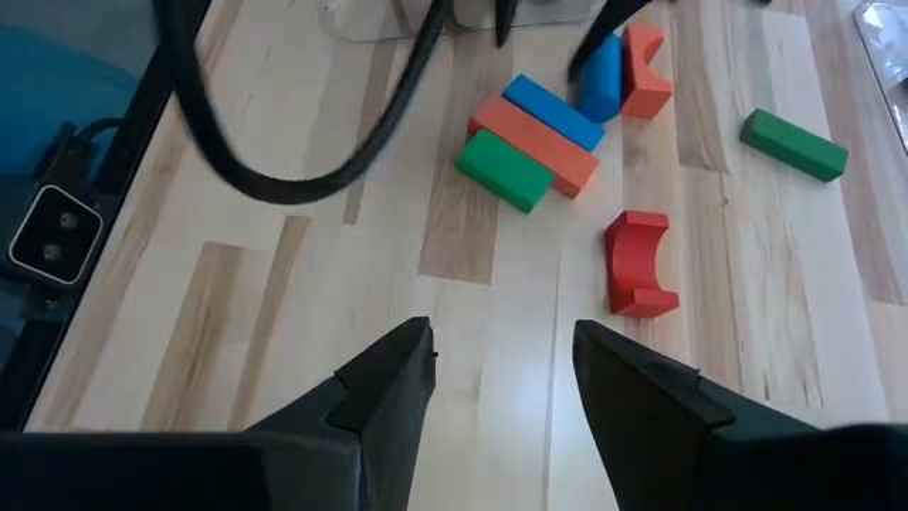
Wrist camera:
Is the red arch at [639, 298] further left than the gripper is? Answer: No
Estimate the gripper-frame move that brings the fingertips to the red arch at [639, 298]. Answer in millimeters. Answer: 91 mm right / 60 mm down / 144 mm forward
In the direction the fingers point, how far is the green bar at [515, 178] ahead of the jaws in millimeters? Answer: About 206 mm
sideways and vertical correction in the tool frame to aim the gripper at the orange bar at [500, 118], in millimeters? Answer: 15 mm right / 34 mm up
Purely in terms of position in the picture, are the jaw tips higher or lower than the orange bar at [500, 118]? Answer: Lower
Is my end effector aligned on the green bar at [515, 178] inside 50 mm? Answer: Yes
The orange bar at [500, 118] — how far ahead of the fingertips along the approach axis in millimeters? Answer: About 234 mm
